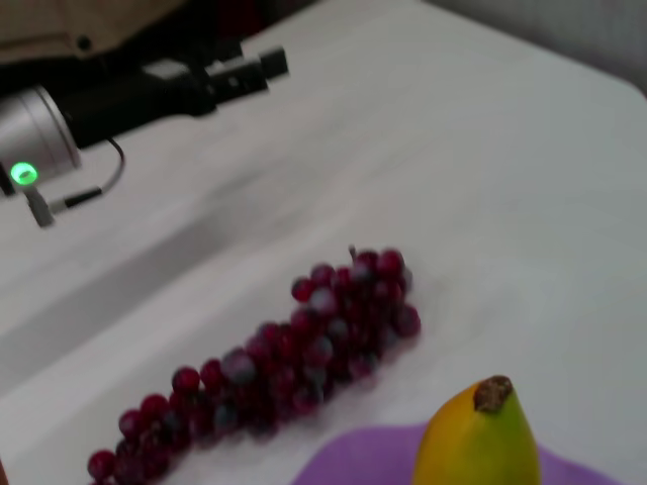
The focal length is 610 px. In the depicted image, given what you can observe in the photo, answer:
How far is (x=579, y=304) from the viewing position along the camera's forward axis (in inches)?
16.87

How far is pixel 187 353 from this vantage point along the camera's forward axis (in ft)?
1.532

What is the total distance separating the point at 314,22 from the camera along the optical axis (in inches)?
31.31

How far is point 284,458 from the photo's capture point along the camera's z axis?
1.294 feet

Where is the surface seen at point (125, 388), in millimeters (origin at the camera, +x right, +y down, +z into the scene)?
(-151, 107, 455)

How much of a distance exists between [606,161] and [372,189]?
0.195m

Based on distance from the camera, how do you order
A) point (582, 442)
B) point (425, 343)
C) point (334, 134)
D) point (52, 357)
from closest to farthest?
1. point (582, 442)
2. point (425, 343)
3. point (52, 357)
4. point (334, 134)

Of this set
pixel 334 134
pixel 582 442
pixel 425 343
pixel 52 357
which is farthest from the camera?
pixel 334 134

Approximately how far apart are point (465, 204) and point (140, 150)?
0.360 metres

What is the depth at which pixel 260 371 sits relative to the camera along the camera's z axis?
0.391 m

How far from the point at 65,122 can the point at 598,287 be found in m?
0.379

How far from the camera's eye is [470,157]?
0.556 metres

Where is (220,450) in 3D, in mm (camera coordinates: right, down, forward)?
(-72, 136, 407)

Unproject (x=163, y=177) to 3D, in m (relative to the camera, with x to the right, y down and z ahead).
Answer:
(-0.170, -0.068, 0.626)

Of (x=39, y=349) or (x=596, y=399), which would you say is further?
(x=39, y=349)

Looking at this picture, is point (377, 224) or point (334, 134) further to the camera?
point (334, 134)

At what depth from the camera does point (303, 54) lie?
746mm

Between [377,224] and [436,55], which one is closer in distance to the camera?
[377,224]

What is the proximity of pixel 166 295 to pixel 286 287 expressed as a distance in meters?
0.103

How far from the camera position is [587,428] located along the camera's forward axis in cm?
36.9

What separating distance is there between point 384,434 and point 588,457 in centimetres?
12.3

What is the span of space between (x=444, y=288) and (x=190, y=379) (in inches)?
7.68

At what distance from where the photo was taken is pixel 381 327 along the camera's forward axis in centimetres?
41.9
